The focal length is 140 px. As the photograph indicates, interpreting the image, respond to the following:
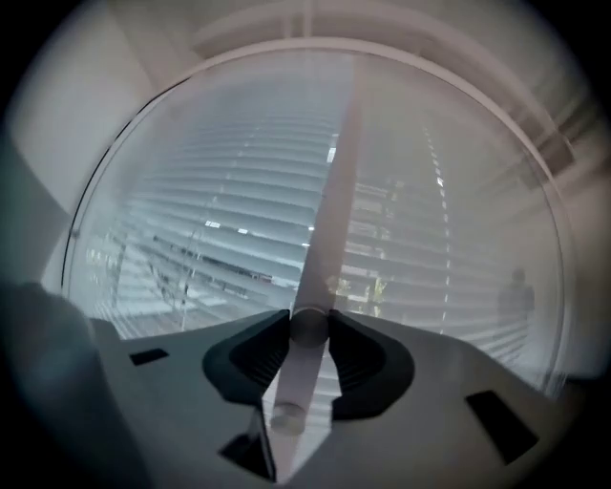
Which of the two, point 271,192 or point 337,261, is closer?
point 337,261

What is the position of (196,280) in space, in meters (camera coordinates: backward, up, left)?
(-0.155, -0.049, 0.141)

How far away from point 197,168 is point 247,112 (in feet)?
0.565

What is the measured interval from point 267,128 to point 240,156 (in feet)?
0.252

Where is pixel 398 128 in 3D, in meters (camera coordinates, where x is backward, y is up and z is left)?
(-0.196, 0.208, -0.168)

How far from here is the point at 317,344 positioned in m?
0.100

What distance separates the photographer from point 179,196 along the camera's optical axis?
19.4 centimetres

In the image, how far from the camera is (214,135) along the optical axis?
229 millimetres

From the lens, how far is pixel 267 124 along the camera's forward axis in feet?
0.723

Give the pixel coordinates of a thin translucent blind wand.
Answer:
(328, 190)

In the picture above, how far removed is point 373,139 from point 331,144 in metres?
0.071

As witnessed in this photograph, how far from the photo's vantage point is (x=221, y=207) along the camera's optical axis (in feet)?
0.586

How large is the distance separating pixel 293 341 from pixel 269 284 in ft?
0.213

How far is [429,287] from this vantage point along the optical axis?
13.2 centimetres

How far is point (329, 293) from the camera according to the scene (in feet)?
0.378

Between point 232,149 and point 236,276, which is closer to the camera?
point 236,276

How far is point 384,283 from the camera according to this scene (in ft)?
0.456

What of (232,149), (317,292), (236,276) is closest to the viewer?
(317,292)

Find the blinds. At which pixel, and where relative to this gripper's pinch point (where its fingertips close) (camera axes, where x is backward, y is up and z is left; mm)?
(210, 210), offset (-73, 98, 128)
